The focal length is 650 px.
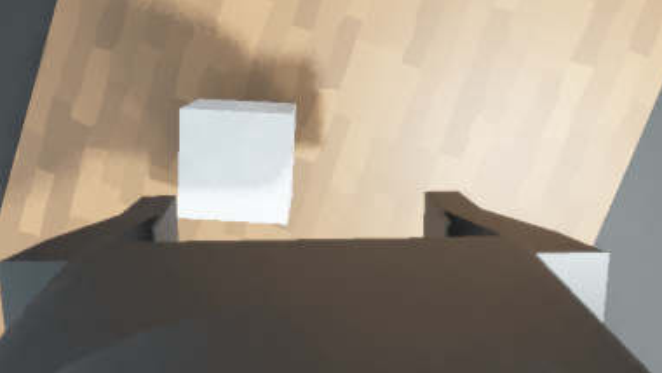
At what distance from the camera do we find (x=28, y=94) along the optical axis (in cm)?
25.7

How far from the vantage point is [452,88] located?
0.258 meters

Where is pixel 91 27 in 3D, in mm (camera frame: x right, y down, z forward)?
(-95, -63, 250)

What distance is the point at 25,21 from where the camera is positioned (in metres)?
0.251

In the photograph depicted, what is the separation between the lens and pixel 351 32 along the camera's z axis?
0.829 feet

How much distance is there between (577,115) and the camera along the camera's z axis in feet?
0.859

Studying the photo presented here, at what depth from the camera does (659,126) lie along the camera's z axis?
0.872 feet

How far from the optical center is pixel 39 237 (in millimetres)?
268

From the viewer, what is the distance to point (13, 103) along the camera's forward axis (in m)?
0.258

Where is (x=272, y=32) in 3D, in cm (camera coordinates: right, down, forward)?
(-2.3, -6.1, 25.2)
